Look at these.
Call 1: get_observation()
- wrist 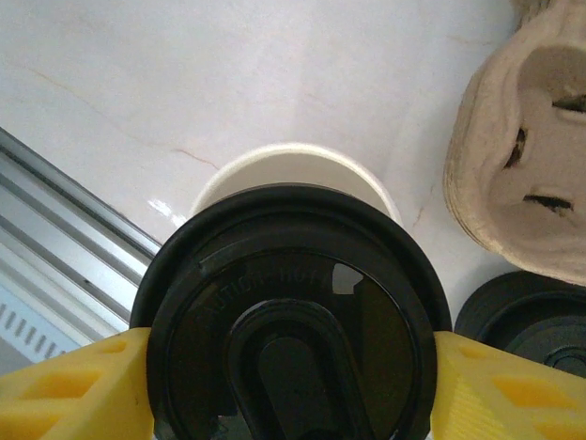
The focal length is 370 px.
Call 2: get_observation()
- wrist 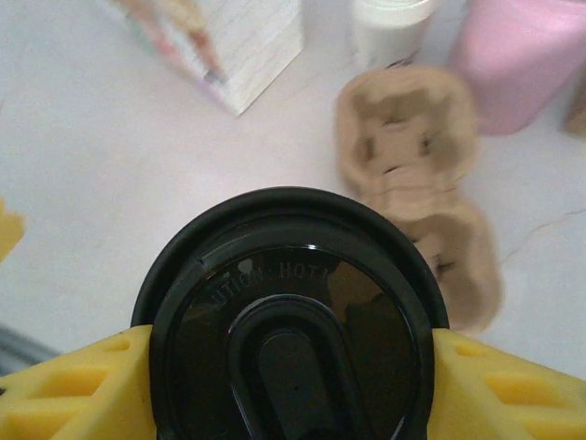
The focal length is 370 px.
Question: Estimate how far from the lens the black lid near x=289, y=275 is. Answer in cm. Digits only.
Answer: 8.4

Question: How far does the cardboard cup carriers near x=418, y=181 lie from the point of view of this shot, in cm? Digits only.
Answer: 27.3

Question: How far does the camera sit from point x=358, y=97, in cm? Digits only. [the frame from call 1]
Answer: 23.4

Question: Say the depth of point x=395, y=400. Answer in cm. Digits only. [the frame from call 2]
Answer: 8.5

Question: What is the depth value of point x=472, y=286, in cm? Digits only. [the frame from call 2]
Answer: 25.6

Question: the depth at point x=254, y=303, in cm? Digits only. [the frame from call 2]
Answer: 8.3

